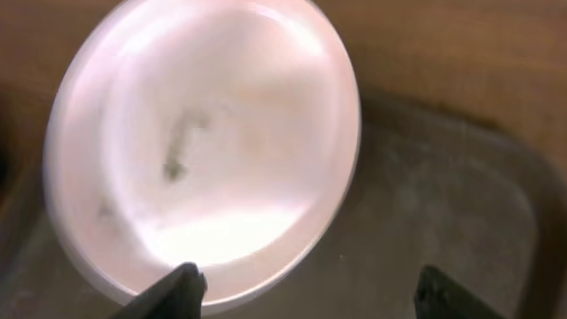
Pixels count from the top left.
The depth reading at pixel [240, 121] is twenty-three centimetres.
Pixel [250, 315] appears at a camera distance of twenty centimetres.
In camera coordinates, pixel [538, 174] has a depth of eighteen centimetres.
